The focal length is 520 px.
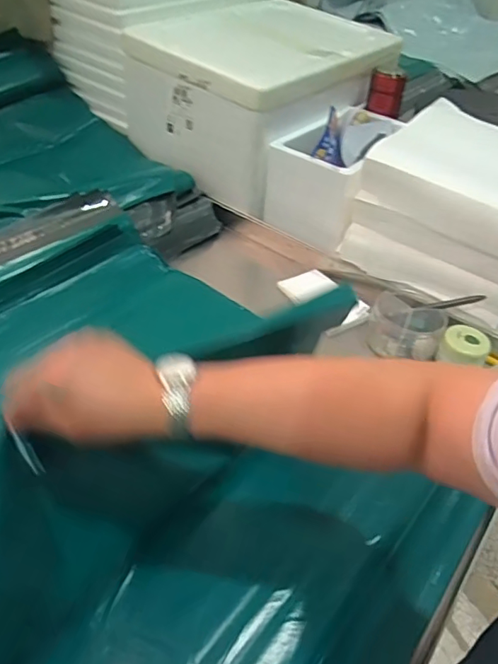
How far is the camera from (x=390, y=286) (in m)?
0.771

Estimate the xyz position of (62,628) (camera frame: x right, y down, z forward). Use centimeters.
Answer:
(-15.2, 24.2, 42.8)

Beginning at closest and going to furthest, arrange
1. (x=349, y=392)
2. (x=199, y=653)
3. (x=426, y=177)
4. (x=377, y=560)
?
(x=349, y=392) → (x=199, y=653) → (x=377, y=560) → (x=426, y=177)

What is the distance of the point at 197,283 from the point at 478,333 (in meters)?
0.385

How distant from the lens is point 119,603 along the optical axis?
1.486 ft

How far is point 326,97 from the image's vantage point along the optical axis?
0.874 metres

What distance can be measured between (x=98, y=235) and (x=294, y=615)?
0.548 meters

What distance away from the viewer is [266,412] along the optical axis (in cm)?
38.0

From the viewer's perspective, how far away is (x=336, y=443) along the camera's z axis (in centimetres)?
37.9

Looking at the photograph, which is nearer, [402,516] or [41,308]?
[402,516]

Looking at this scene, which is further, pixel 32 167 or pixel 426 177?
pixel 32 167

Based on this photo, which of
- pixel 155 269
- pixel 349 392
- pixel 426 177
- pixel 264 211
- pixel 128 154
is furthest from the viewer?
pixel 128 154

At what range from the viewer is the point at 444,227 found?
2.242 feet

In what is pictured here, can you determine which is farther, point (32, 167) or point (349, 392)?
point (32, 167)

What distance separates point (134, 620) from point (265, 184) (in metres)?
0.639

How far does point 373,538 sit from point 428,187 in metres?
0.433

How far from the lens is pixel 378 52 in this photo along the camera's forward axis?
0.943m

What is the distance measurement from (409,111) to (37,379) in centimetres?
146.1

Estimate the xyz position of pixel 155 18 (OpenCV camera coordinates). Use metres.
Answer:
(-0.162, -0.542, 0.905)

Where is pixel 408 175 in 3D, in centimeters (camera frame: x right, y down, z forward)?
(20.7, -20.3, 67.8)

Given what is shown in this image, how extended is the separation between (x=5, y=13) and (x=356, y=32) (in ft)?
2.169

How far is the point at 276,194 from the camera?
33.13 inches

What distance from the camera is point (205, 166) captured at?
0.924 meters
